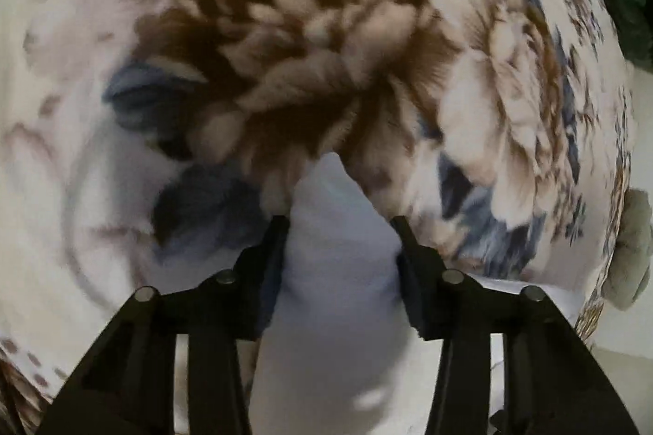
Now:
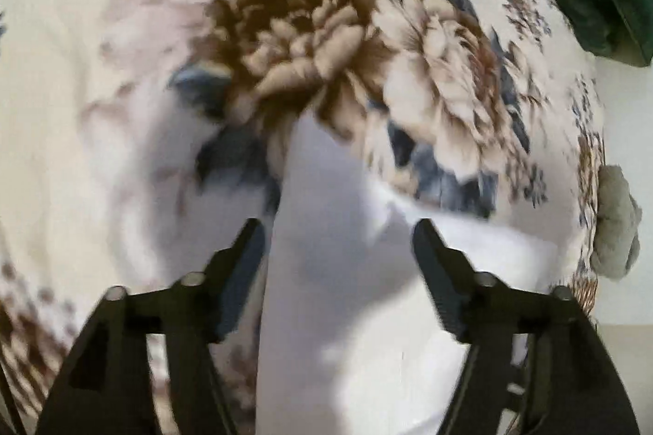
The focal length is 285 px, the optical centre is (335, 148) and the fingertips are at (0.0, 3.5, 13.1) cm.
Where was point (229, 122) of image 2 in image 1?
[197, 159]
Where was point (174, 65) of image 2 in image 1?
[115, 64]
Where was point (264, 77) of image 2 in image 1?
[259, 81]
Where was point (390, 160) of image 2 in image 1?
[435, 210]
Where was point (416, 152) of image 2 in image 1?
[471, 198]
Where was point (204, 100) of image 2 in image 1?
[155, 124]
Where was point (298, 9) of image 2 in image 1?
out of view
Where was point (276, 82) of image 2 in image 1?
[279, 90]
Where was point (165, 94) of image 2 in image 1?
[99, 113]
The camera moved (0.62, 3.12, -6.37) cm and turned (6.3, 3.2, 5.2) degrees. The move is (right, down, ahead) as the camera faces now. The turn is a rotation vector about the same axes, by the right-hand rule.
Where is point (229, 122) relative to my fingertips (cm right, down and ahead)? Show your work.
Same point in image 1: (197, 159)
Lens distortion: small
Without the rotation = (197, 159) rotated by (-6.3, -3.2, -5.2) degrees = (178, 205)
Parallax in y = 205 - 122 = 83 px
Pixels from centre = 205 - 148 = 57 px
Depth = (focal length * move down - pixels from centre * move ahead) / parallax = (285 * 3.12 - 57 * (-6.37)) / 83 = (889.2 - (-363.09)) / 83 = 1252.29 / 83 = 15.1 cm
Right of the camera: about -6.0 cm
Down from the camera: about -1.4 cm
From the fingertips = (right, down, depth) - fingertips = (-6.0, -1.4, 15.1) - (0.0, 3.5, 13.1) = (-6.0, -4.9, 2.0) cm
Between the fingers? no
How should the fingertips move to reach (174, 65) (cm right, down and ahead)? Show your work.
Same point in image 1: (115, 64)
Lens distortion: too large to triangulate
Estimated depth: about 13.2 cm
Right of the camera: about -8.7 cm
Down from the camera: about -4.5 cm
From the fingertips = (right, down, depth) - fingertips = (-8.7, -4.5, 13.2) - (0.0, 3.5, 13.1) = (-8.7, -8.0, 0.1) cm
Between the fingers? no
